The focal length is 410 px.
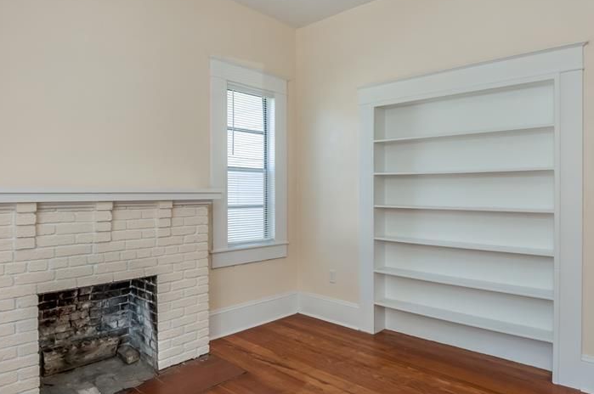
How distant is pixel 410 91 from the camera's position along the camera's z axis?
3.42 m

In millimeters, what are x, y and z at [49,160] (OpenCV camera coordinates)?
(-1611, -243, 2815)

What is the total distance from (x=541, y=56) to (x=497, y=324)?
1.97 metres

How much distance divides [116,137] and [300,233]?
2.05 metres

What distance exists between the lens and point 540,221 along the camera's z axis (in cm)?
290

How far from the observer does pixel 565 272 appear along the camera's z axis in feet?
8.53

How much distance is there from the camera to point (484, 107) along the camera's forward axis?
3166mm

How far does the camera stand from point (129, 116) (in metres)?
3.18

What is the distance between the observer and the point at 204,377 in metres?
2.95

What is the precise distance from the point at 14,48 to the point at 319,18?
2604 millimetres

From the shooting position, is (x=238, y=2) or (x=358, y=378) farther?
(x=238, y=2)

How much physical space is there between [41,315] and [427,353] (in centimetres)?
281

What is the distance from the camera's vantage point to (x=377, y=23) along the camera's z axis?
12.1ft

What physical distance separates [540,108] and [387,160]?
1361 mm

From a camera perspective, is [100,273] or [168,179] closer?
[100,273]

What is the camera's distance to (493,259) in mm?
3130

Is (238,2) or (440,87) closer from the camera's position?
(440,87)

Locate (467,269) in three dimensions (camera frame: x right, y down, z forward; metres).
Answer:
(1.42, 0.60, 3.28)

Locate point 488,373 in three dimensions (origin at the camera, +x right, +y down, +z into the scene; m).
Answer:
(1.37, 1.26, 2.83)

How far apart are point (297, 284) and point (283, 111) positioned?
1844mm

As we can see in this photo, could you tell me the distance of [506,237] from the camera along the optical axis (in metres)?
3.07
